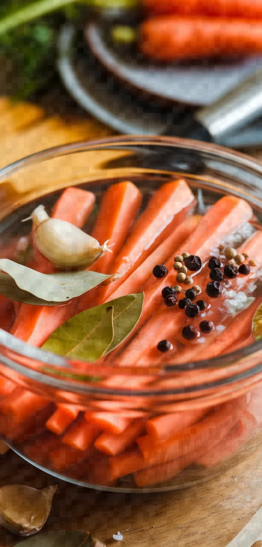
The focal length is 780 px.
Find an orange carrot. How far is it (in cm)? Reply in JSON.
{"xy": [195, 245], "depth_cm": 31.6}
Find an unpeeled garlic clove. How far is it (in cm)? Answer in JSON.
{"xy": [64, 242], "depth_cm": 30.3}
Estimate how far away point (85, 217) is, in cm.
33.5
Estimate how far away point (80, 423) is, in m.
0.26
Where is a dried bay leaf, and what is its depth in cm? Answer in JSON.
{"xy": [89, 323], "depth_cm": 27.5}
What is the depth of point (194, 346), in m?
0.28
